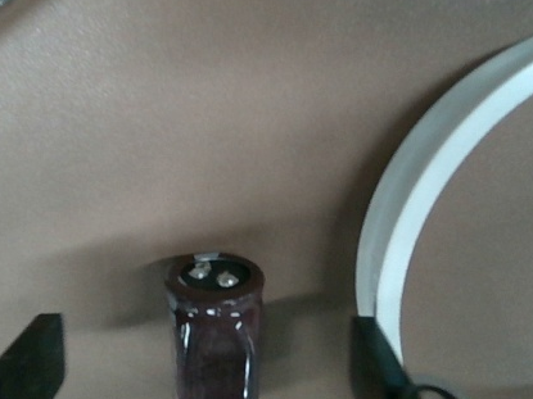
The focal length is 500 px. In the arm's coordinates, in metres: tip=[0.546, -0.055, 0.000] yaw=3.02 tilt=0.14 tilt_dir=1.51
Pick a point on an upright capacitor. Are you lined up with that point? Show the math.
Upright capacitor: at (215, 349)
Spot straight below the gripper: (206, 343)
Error right in the image: about 0.004 m
Error up in the image: about 0.011 m
Image right, in the arm's axes = (cos(yaw), sin(yaw)) = (cos(3.02), sin(3.02)) = (-0.993, 0.121)
Image up, in the arm's axes = (-sin(yaw), cos(yaw)) = (-0.121, -0.993)
Move = error right * image right + error up * image up = 0.004 * (-0.993, 0.121) + 0.011 * (-0.121, -0.993) = (-0.005, -0.010) m
Goal = tip + move = (0.546, -0.055) + (-0.005, -0.010) = (0.541, -0.065) m
Distance to move = sqrt((-0.005)^2 + (-0.010)^2) = 0.011 m
Lined up (within 0.02 m)? 0.011 < 0.02, so yes
